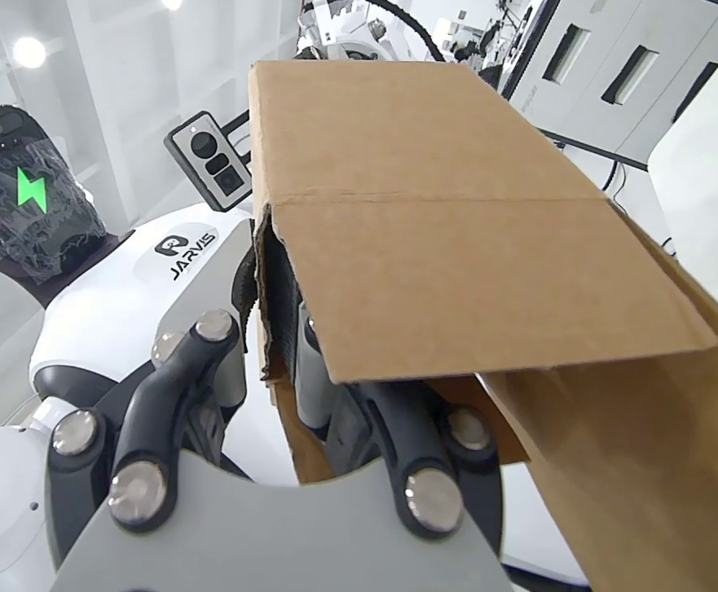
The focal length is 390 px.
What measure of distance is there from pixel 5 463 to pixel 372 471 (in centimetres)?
38.9

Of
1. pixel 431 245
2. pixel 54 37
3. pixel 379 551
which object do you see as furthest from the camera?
pixel 54 37

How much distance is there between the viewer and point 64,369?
0.337 meters

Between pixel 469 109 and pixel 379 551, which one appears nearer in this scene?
pixel 379 551

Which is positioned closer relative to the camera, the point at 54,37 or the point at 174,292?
the point at 174,292

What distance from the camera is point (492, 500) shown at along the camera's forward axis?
0.234ft

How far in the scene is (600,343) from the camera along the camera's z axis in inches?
2.87

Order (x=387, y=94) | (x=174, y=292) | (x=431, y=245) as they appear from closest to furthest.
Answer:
(x=431, y=245) → (x=387, y=94) → (x=174, y=292)

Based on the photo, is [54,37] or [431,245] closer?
[431,245]

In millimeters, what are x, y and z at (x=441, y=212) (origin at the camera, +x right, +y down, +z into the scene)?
(17, -18, 87)

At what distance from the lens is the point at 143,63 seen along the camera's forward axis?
356.2 cm

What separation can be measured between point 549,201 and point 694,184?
56.8 centimetres

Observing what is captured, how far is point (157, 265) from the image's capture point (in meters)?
0.362

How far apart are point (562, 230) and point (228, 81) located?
5720mm

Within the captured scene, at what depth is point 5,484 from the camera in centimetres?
28.8

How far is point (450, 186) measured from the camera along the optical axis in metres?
0.092

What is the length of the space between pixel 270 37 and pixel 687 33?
5811mm

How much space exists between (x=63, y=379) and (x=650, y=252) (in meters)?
0.430

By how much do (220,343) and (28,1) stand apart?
4544 mm

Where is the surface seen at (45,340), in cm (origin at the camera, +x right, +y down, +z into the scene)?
(-32.0, 5.0, 36.1)

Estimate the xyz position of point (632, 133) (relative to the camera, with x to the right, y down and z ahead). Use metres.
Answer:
(0.568, -0.333, 0.826)

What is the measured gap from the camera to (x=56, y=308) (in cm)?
38.6

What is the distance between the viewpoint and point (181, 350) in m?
0.079
